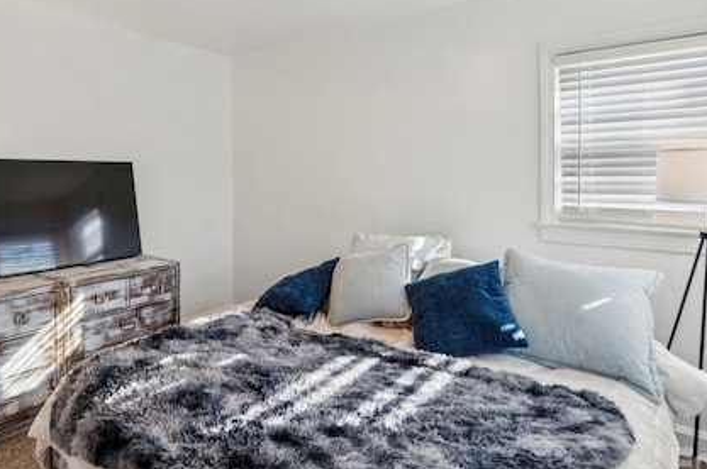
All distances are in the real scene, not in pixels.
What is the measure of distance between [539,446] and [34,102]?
11.0 feet

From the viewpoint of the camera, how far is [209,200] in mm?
4144

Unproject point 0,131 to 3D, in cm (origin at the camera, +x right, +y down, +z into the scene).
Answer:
(-226, -66, 270)

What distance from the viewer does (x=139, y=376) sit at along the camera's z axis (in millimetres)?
1717

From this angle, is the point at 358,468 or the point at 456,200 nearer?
the point at 358,468

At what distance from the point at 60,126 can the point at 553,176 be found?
3.25 m

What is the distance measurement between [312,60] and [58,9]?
188 centimetres

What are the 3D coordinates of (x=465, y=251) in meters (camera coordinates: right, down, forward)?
(0.71, 0.09, 3.16)

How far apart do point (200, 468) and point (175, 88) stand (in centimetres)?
329

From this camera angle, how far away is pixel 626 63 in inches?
104

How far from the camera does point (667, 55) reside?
99.9 inches

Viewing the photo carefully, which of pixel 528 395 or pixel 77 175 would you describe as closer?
pixel 528 395

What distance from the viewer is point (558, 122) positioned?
284cm

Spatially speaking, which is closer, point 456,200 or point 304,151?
point 456,200

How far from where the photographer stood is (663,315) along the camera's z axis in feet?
8.67

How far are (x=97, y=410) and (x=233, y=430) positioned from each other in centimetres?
50

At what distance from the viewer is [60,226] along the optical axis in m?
2.94

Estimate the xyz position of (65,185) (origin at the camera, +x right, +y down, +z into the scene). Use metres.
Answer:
(-1.98, -0.34, 2.98)

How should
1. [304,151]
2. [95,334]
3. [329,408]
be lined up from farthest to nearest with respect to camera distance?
[304,151] → [95,334] → [329,408]

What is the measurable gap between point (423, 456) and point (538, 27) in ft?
8.22

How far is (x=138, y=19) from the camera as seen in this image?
3.10m

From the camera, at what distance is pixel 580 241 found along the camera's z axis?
2819 mm

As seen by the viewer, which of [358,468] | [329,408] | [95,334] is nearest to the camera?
[358,468]
